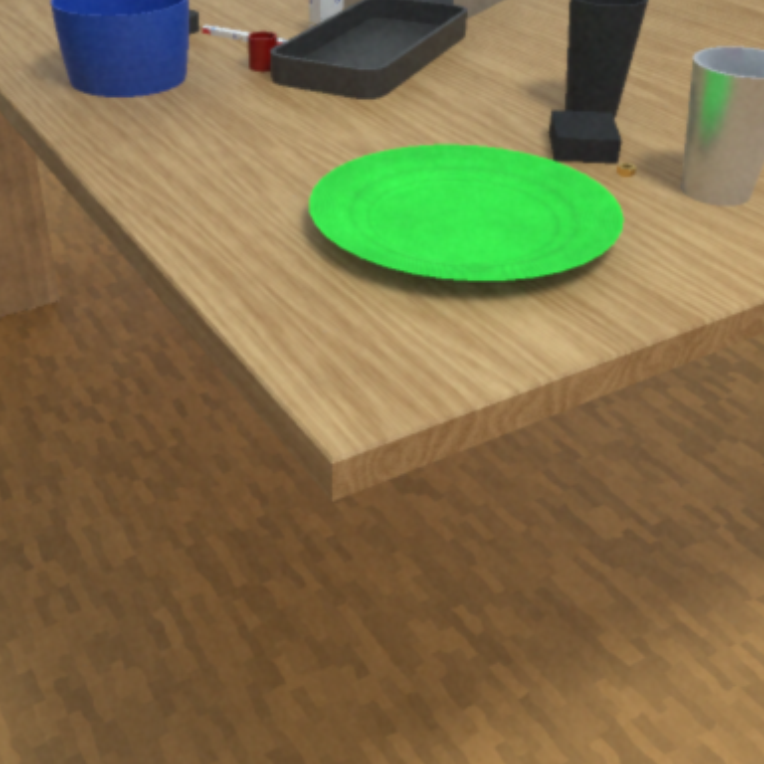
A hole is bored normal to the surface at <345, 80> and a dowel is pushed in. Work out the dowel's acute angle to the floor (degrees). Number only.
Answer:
0
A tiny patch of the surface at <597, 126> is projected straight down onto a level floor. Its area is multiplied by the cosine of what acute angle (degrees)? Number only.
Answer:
0
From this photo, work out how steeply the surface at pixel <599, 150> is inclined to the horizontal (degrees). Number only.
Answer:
88
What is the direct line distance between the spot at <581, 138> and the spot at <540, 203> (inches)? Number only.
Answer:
4
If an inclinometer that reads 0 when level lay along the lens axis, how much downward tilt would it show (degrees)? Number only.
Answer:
36
